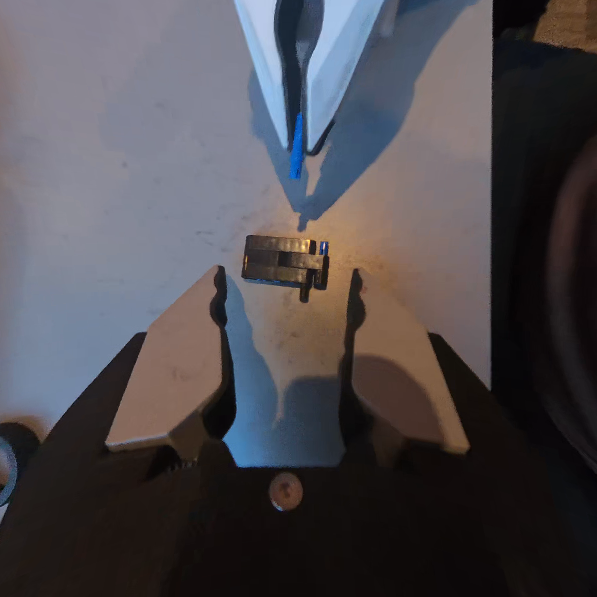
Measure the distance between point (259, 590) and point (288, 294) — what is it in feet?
0.411

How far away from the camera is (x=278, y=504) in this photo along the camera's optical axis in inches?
2.06

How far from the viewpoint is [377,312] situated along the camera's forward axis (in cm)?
10.0

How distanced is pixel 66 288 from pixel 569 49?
448 millimetres

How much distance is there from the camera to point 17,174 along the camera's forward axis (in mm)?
174

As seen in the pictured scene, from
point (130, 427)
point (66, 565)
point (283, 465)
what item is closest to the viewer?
point (66, 565)

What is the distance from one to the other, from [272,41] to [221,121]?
8.1cm

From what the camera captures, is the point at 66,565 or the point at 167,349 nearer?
the point at 66,565

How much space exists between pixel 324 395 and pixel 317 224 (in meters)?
0.095

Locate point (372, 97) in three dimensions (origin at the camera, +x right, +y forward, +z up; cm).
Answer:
(4.2, 16.0, 11.4)

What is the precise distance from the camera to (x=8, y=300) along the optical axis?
0.169 metres

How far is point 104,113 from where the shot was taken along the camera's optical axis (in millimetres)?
172

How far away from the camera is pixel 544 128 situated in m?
0.242

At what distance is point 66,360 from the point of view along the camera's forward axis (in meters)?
0.164

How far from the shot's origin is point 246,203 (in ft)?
0.532

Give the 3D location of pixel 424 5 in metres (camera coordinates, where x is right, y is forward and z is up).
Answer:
(0.071, 0.161, 0.167)

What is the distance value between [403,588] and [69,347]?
0.196m

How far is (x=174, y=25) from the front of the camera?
0.172 metres

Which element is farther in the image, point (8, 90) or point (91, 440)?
point (8, 90)

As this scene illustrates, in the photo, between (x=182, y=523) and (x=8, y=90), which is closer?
(x=182, y=523)

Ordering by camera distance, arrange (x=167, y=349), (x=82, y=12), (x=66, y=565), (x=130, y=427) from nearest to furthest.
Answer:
(x=66, y=565), (x=130, y=427), (x=167, y=349), (x=82, y=12)

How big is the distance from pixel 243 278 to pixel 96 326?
94 mm

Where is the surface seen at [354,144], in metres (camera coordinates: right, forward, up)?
(0.031, 0.160, 0.088)
